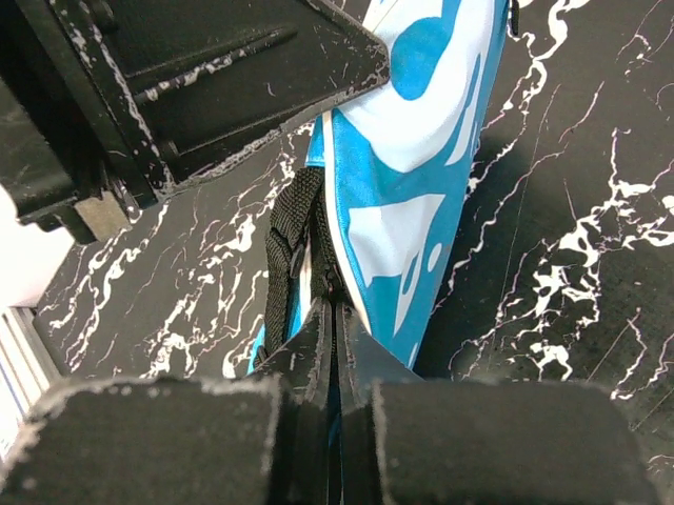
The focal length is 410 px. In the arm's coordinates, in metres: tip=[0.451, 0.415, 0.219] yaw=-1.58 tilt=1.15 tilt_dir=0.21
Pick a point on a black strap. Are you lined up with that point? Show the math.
Black strap: at (289, 231)
Going straight down, the gripper lands at: (451, 332)
Gap right in the picture ≈ -0.004 m
Gap up in the picture ≈ 0.023 m
Picture right, in the arm's axes = (cos(yaw), sin(yaw)) = (cos(-1.58), sin(-1.58)) = (-0.009, -1.000)
Picture up, in the arm's axes = (-sin(yaw), cos(yaw)) = (1.000, -0.009)
Move = gap right · picture right + gap up · picture up = -0.004 · (-0.009, -1.000) + 0.023 · (1.000, -0.009) = (0.023, 0.004) m
New position = tip + move = (0.451, 0.415) + (0.023, 0.004) = (0.474, 0.419) m
Distance to move = √(0.023² + 0.004²) = 0.023 m
Lined up (within 0.02 m)? 0.023 ≥ 0.02, so no
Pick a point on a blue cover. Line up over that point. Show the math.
Blue cover: at (394, 149)
Going straight down, the gripper lands at: (451, 332)
Gap right in the picture ≈ 0.028 m, after correcting for the viewing angle (in raw pixels, the point is left of the landing spot)
Gap up in the picture ≈ 0.051 m
Picture right, in the arm's axes = (cos(yaw), sin(yaw)) = (cos(-1.58), sin(-1.58)) = (-0.009, -1.000)
Picture up, in the arm's axes = (-sin(yaw), cos(yaw)) = (1.000, -0.009)
Move = gap right · picture right + gap up · picture up = 0.028 · (-0.009, -1.000) + 0.051 · (1.000, -0.009) = (0.051, -0.028) m
New position = tip + move = (0.451, 0.415) + (0.051, -0.028) = (0.502, 0.387) m
Distance to move = √(0.051² + (-0.028)²) = 0.058 m
Lined up already (within 0.02 m)? 0.058 ≥ 0.02, so no
